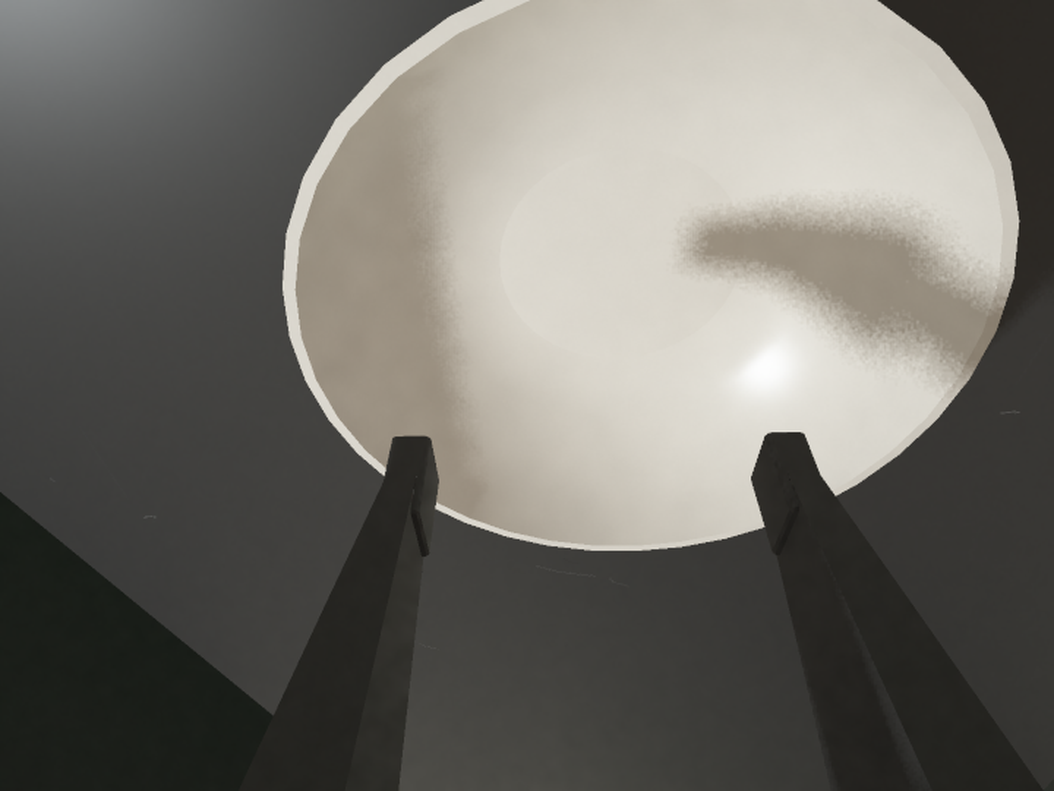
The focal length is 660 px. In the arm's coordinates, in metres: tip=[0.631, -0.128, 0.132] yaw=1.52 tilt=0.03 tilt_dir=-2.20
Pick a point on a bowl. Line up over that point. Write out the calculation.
Bowl: pixel (649, 257)
Spot straight below the gripper: (585, 247)
Error right in the image: about 0.018 m
Error up in the image: about -0.003 m
Image right, in the arm's axes = (cos(yaw), sin(yaw)) = (cos(1.52), sin(1.52)) = (0.051, 0.999)
Image up, in the arm's axes = (-sin(yaw), cos(yaw)) = (-0.999, 0.051)
Move = error right * image right + error up * image up = 0.018 * (0.051, 0.999) + (-0.003) * (-0.999, 0.051) = (0.004, 0.018) m
New position = tip + move = (0.631, -0.128) + (0.004, 0.018) = (0.635, -0.110) m
Distance to move = sqrt(0.004^2 + 0.018^2) = 0.018 m
Lined up to begin with (within 0.02 m)? 0.018 < 0.02, so yes
